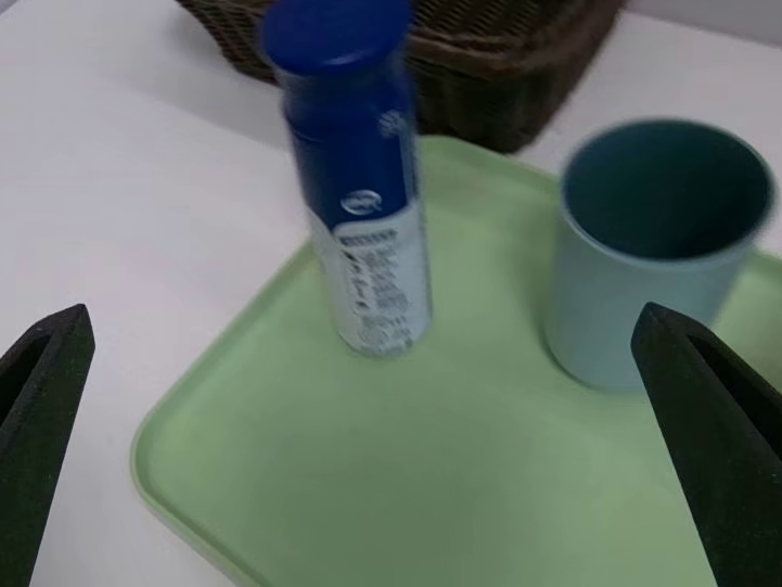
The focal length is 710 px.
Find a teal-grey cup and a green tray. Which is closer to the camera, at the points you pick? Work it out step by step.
Teal-grey cup: at (667, 186), depth ≈ 28.2 cm
Green tray: at (426, 495), depth ≈ 31.7 cm
Comparison: 28.2 < 31.7
Answer: teal-grey cup
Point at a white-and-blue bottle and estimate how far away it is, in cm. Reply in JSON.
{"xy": [334, 28], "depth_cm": 21.8}
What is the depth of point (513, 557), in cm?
29.6
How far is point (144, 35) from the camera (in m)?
0.557
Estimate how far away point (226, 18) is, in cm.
43.3
